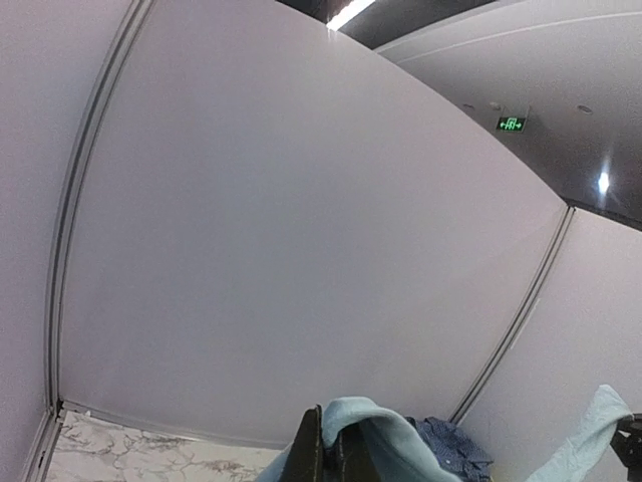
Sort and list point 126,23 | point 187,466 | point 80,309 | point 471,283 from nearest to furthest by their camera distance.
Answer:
point 126,23 < point 80,309 < point 187,466 < point 471,283

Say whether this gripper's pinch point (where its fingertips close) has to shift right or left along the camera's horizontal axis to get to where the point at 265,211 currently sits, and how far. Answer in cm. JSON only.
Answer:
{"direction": "left", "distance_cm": 11.4}

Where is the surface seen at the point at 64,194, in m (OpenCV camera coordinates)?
(-0.443, -0.090, 0.448)

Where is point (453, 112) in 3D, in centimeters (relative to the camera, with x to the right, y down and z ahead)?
(27.4, -29.1, 65.9)

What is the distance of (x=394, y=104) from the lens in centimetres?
61.3

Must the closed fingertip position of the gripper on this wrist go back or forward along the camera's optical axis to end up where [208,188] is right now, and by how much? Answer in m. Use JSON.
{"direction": "forward", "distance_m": 0.466}

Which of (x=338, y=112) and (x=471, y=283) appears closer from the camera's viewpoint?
(x=338, y=112)

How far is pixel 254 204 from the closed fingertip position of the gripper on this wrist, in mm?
536

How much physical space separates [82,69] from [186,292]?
1.452 ft

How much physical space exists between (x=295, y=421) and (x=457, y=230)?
629 mm

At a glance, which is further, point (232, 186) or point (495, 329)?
point (495, 329)

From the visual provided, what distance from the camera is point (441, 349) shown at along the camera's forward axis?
88.3 centimetres

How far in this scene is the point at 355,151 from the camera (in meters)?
0.622

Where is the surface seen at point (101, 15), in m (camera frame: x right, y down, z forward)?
(-0.363, -0.373, 0.371)

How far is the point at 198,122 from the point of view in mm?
515

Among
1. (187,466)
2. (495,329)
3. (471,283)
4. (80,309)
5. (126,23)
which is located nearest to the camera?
(126,23)

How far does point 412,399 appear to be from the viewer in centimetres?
91.7

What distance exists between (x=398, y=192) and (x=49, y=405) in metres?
0.932

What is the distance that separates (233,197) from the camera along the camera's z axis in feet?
1.898

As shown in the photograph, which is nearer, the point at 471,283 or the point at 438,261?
the point at 438,261

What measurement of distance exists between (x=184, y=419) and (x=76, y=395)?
0.271 meters

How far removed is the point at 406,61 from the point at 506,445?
5.617 ft

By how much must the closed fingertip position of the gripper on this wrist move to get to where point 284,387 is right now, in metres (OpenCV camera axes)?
(-0.102, 0.275, 0.656)

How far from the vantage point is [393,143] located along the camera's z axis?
64.0 cm

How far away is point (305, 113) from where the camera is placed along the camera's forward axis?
1.867 feet

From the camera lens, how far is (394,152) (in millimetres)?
647

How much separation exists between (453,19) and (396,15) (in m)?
0.470
